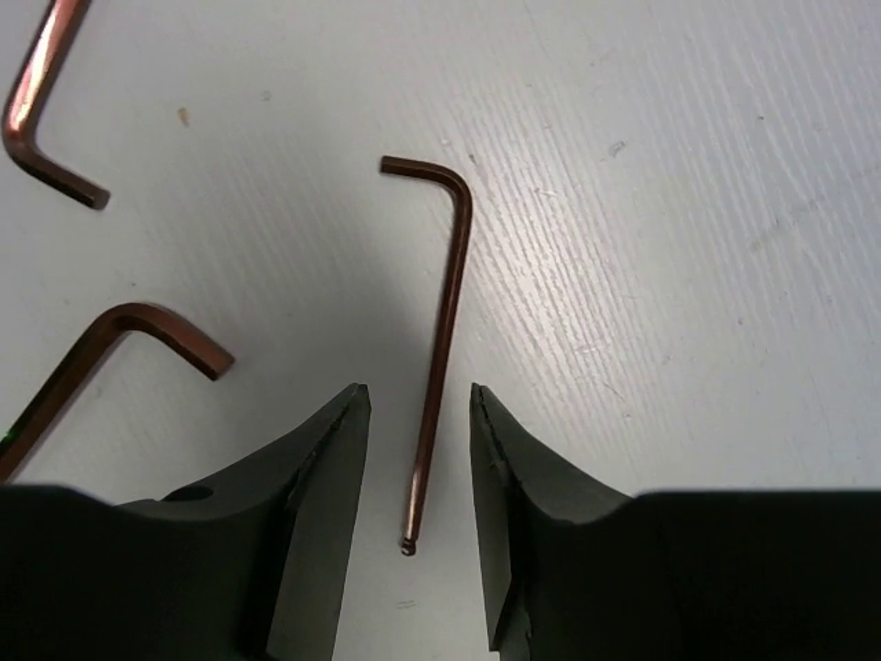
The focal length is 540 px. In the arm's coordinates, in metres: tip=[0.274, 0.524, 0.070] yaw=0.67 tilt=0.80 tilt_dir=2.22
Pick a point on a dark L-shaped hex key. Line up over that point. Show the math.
Dark L-shaped hex key: at (50, 47)
Where the gripper would land: (421, 371)
Gap right in the image ≈ -0.126 m
Gap up in the image ≈ 0.111 m
Image right, in the arm's axes = (cos(yaw), sin(yaw)) = (cos(0.67), sin(0.67)) = (0.784, 0.621)
Image up, in the arm's axes = (-sin(yaw), cos(yaw)) = (-0.621, 0.784)
Move = gap right × image right + gap up × image up = -0.126 × (0.784, 0.621) + 0.111 × (-0.621, 0.784) = (-0.168, 0.009) m
New position = tip + move = (0.274, 0.524) + (-0.168, 0.009) = (0.106, 0.533) m
Length of the move = √((-0.168)² + 0.009²) = 0.168 m
Lined up before moving (within 0.02 m)? 0.168 ≥ 0.02, so no
